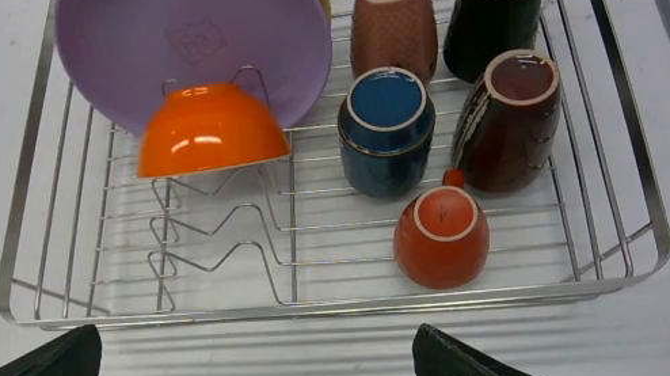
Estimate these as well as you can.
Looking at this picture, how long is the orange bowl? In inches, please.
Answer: 3.6 in
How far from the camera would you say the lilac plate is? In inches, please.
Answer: 14.9 in
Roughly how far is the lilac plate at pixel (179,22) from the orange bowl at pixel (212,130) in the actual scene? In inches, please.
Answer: 3.6 in
